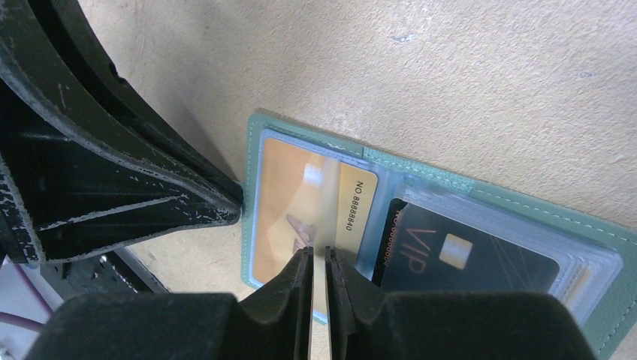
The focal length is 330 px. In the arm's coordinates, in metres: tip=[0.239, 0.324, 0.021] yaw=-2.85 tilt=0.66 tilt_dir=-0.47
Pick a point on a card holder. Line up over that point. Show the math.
Card holder: pixel (593, 285)
Going straight down, the gripper lands at: (327, 256)
Error right in the picture ≈ 0.095 m
Error up in the picture ≈ 0.018 m (measured in the arm's xy plane; from this camera angle, the point appears below the landing spot)
Picture right, in the arm's axes = (cos(yaw), sin(yaw)) = (cos(-2.85), sin(-2.85)) = (-0.958, -0.287)
Picture up, in the arm's axes = (-sin(yaw), cos(yaw)) = (0.287, -0.958)
Move = error right × picture right + error up × picture up = 0.095 × (-0.958, -0.287) + 0.018 × (0.287, -0.958) = (-0.086, -0.045) m
Target = tip + move = (0.239, 0.324) + (-0.086, -0.045) = (0.153, 0.279) m
Distance to move = √((-0.086)² + (-0.045)²) = 0.097 m
Lined up to begin with (within 0.02 m)? 0.097 ≥ 0.02, so no
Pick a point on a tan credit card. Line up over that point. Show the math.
Tan credit card: pixel (310, 210)
Going straight down, the gripper lands at: (327, 256)
Error right in the picture ≈ -0.009 m
Error up in the picture ≈ 0.022 m
Picture right, in the arm's axes = (cos(yaw), sin(yaw)) = (cos(-2.85), sin(-2.85)) = (-0.958, -0.287)
Picture up, in the arm's axes = (-sin(yaw), cos(yaw)) = (0.287, -0.958)
Move = error right × picture right + error up × picture up = -0.009 × (-0.958, -0.287) + 0.022 × (0.287, -0.958) = (0.015, -0.018) m
Target = tip + move = (0.239, 0.324) + (0.015, -0.018) = (0.254, 0.306) m
Distance to move = √(0.015² + (-0.018)²) = 0.023 m
Lined up to begin with (within 0.02 m)? 0.023 ≥ 0.02, so no
